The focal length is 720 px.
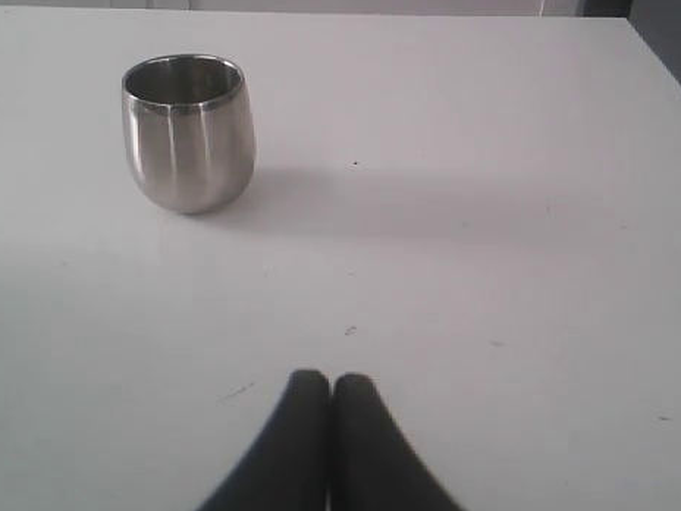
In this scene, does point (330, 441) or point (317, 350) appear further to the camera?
point (317, 350)

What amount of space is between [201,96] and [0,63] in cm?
26.2

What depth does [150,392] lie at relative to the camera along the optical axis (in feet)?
1.076

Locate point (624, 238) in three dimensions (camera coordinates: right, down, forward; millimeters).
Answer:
(164, -10, 423)

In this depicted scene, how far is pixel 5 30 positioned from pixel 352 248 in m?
0.450

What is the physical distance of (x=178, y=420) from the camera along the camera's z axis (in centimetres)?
31.6

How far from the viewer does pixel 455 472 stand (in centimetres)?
29.7

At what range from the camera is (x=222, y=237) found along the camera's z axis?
419 millimetres

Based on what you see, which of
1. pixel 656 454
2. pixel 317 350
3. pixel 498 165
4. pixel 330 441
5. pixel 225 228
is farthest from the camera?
pixel 498 165

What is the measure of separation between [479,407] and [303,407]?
233mm

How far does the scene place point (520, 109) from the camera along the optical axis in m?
0.549

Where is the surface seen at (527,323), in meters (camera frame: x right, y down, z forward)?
(0.094, 0.034, 0.366)

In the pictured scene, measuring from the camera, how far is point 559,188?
463mm

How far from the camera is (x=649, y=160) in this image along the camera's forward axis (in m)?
0.492

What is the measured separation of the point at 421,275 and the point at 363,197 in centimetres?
8.1

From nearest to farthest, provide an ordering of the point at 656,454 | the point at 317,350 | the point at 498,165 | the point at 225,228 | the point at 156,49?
1. the point at 656,454
2. the point at 317,350
3. the point at 225,228
4. the point at 498,165
5. the point at 156,49

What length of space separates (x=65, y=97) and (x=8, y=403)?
30.6 centimetres

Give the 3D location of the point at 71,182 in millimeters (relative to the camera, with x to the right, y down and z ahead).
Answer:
(-173, -47, 463)

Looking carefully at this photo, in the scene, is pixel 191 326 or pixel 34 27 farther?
pixel 34 27

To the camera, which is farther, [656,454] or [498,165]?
[498,165]

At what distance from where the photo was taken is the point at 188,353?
13.65 inches

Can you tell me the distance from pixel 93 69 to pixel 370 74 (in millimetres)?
230

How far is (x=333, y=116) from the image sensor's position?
0.536 metres
